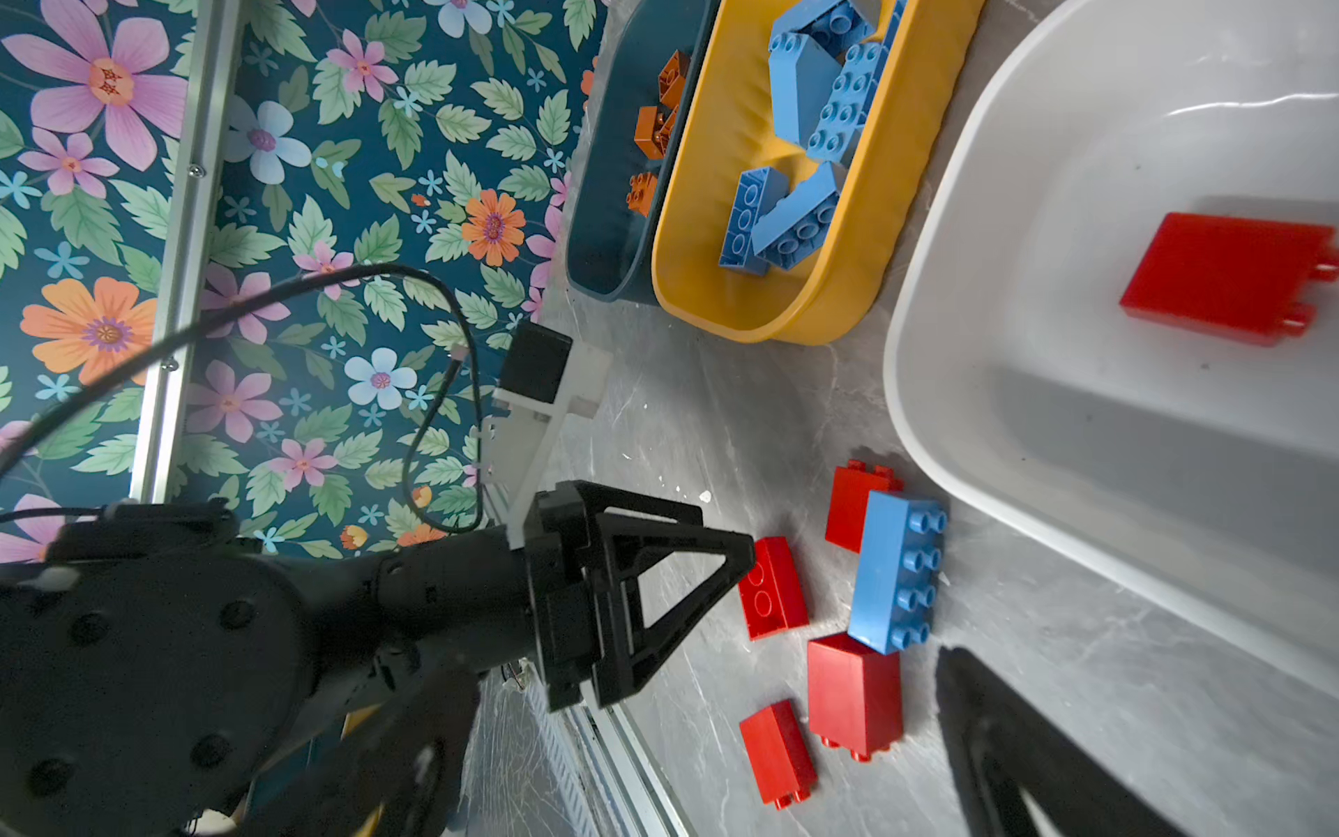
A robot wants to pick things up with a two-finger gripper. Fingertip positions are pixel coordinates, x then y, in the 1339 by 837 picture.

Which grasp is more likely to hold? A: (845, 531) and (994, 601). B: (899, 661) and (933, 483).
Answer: A

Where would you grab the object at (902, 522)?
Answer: [[852, 533], [982, 605]]

